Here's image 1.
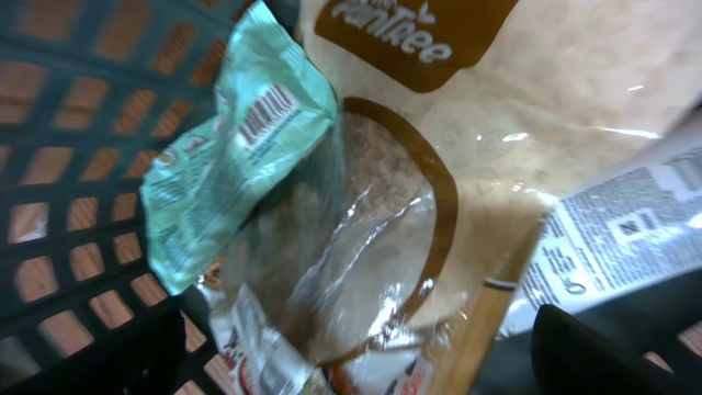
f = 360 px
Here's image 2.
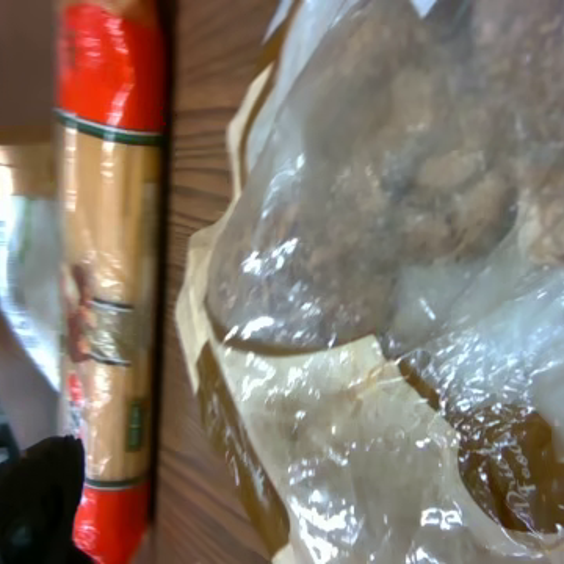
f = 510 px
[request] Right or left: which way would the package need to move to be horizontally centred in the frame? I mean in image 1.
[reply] left
